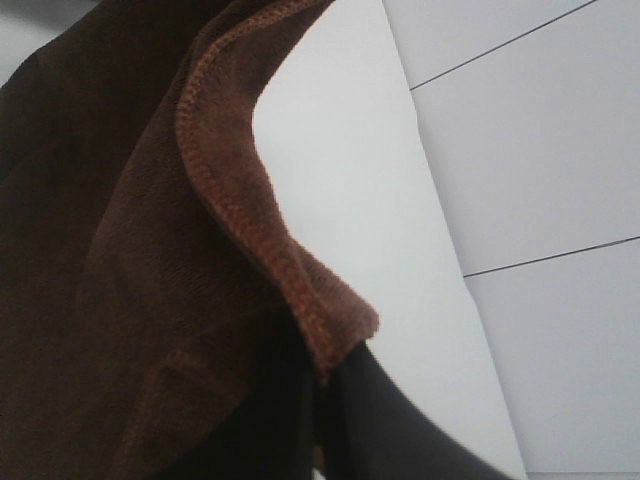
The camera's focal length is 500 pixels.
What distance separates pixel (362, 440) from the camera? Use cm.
7.0 centimeters
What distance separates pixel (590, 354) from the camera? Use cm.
72.4 centimeters
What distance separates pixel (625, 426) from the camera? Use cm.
71.6 centimeters
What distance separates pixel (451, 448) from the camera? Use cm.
6.8 centimeters
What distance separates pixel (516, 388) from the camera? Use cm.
78.8 centimeters
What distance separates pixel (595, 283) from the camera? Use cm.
70.4 centimeters
